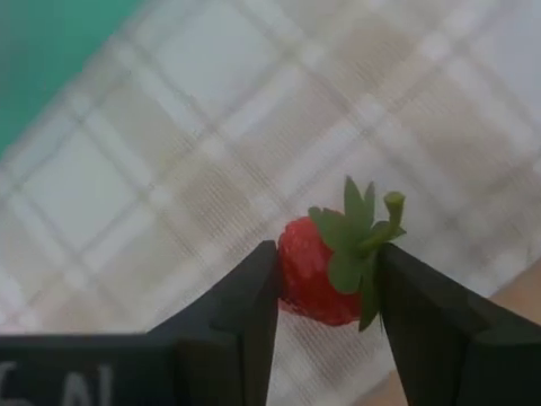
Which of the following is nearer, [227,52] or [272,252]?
[272,252]

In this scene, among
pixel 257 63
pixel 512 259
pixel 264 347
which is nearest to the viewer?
pixel 264 347

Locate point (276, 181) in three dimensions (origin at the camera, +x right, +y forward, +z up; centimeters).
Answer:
(0.2, 13.0, 0.8)

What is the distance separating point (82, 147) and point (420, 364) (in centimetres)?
14.0

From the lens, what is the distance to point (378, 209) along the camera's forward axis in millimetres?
118

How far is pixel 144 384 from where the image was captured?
3.7 cm

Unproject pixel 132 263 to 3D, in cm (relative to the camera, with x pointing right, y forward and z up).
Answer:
(-5.2, 14.2, -2.3)

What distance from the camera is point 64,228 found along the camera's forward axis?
14.9 centimetres

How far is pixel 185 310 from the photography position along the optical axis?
6.7 cm

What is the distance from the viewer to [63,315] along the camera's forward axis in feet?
0.486

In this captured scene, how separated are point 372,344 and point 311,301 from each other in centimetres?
3.9

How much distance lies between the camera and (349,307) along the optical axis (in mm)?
95

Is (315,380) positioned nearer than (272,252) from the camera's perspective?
No

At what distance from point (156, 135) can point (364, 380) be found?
115 mm

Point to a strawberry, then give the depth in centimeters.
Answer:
[326,271], 9.6 centimeters

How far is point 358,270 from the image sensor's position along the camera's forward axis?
0.098 m

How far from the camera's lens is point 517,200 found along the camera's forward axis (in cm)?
11.0

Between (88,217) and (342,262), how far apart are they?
0.338ft
